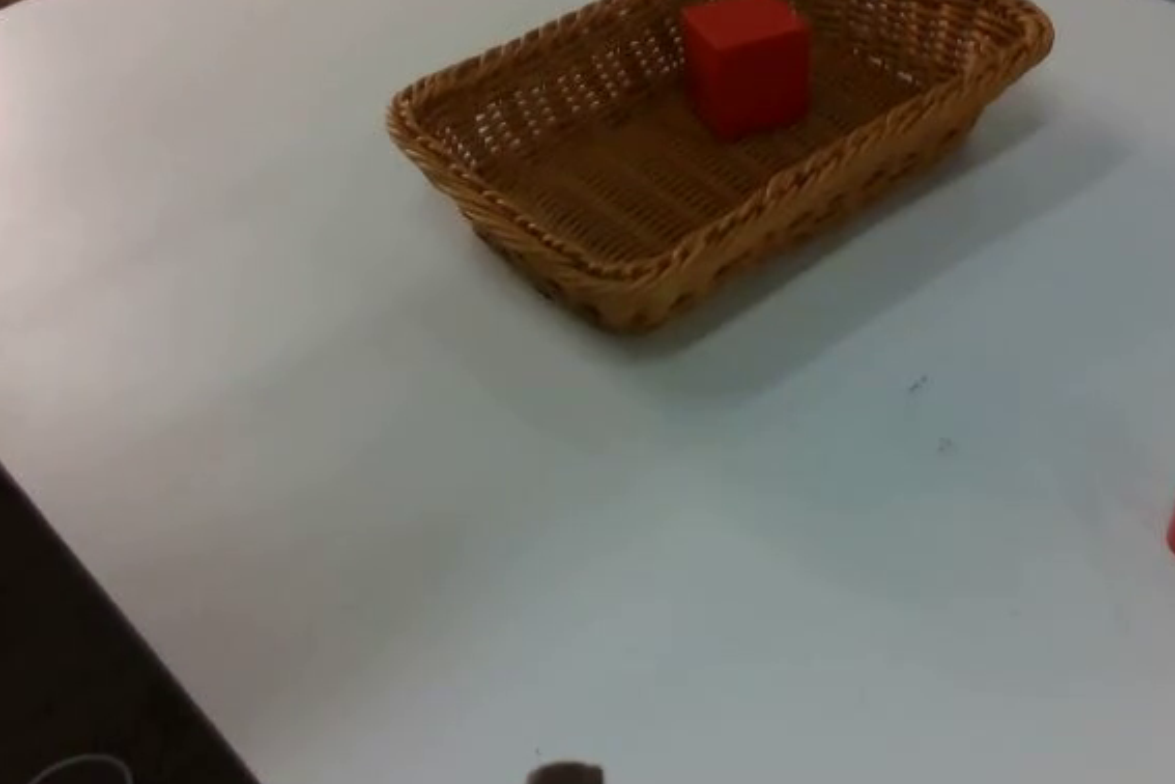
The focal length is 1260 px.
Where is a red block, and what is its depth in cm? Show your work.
Position in the image: (744, 40)
Opposite edges: (686, 78), (809, 47)
Size in pixels = sqrt((809 - 686)**2 + (78 - 47)**2) = 127 px
Real size ~ 6.5 cm
Depth = focal length * real size / size in pixels = 1260 * 6.5 / 127 = 64.5 cm
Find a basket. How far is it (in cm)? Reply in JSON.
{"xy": [564, 140], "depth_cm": 65.7}
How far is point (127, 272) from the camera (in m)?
0.632
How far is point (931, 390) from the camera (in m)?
0.545
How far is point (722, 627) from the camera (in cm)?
47.0
